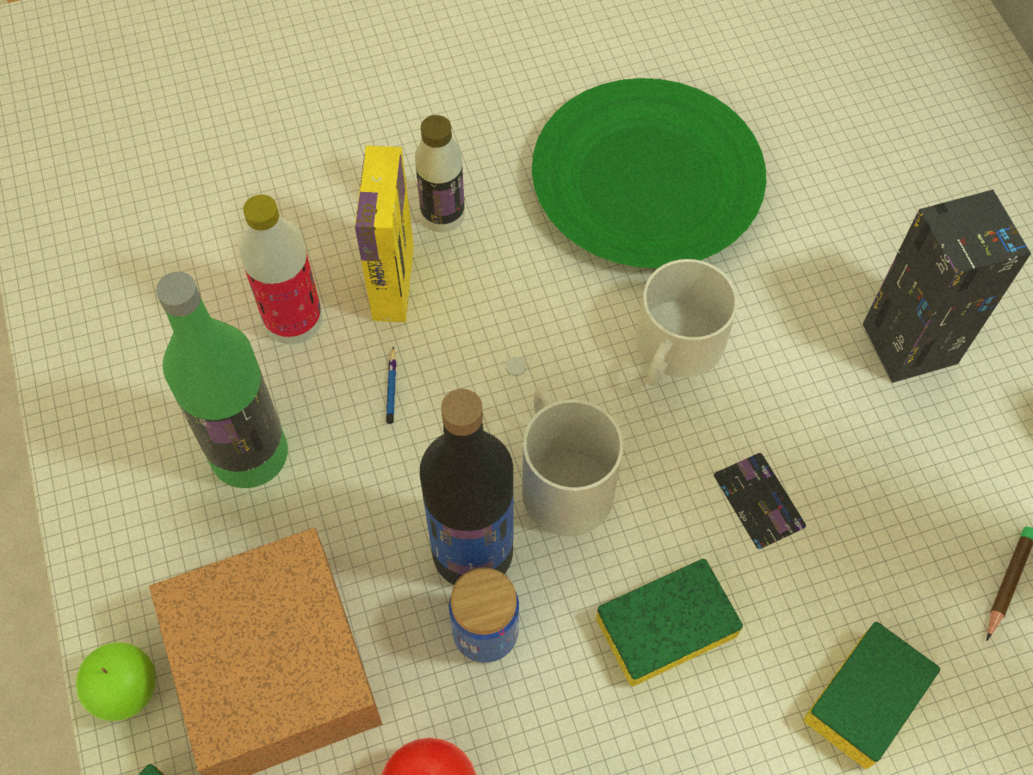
* **the pencil @ x=391, y=388 z-depth (metres):** 1.3
* **lens-to-sponge @ x=668, y=622 distance (metres):** 1.1
* **the jar @ x=484, y=615 z-depth (metres):** 1.1
* **the mug @ x=570, y=460 depth value (metres):** 1.2
